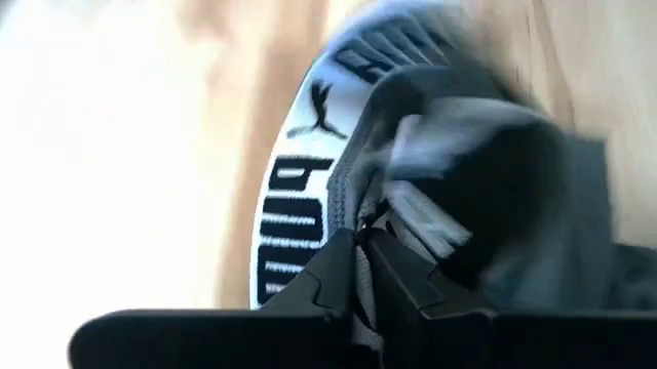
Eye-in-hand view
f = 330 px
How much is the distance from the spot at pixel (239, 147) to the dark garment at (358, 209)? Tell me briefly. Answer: From the spot at pixel (239, 147) to the dark garment at (358, 209) it is 115 mm.
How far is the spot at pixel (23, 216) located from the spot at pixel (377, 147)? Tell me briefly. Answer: From the spot at pixel (23, 216) to the spot at pixel (377, 147) it is 236 mm.
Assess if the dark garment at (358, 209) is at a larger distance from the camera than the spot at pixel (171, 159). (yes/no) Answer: No
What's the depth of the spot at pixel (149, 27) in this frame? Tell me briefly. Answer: The depth of the spot at pixel (149, 27) is 256 mm.
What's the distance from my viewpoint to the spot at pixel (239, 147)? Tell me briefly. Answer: The spot at pixel (239, 147) lies at roughly 200 mm from the camera.
